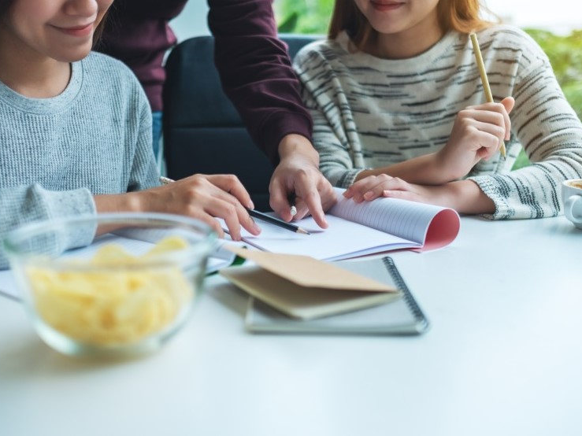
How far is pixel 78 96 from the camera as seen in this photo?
3.69 feet

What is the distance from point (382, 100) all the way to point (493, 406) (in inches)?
43.1

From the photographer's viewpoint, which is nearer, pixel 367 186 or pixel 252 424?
pixel 252 424

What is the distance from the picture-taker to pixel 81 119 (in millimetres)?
1121

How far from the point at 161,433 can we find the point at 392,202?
62 cm

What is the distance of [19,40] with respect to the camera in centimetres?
101

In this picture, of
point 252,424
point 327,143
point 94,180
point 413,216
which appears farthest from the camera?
point 327,143

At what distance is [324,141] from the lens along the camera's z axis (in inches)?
55.6

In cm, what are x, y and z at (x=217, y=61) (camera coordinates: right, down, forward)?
(-17, -37, 149)

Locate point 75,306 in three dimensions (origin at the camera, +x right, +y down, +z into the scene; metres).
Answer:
(-0.15, 0.06, 0.44)

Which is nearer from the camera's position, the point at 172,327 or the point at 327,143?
the point at 172,327

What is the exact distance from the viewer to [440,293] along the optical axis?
0.68 meters

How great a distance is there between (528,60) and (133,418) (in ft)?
3.99

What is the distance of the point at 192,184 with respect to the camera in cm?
89

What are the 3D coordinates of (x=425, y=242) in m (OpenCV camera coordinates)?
(0.19, 0.03, 0.88)

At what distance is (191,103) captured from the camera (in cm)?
173

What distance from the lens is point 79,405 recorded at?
44 centimetres

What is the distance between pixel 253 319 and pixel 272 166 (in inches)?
50.7

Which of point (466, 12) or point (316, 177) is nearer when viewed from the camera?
point (316, 177)

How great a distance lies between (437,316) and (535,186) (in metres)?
0.58

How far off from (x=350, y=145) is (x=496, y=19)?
46 centimetres

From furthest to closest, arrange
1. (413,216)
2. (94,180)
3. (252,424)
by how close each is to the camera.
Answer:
(94,180) > (413,216) > (252,424)

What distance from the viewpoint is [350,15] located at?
155 centimetres
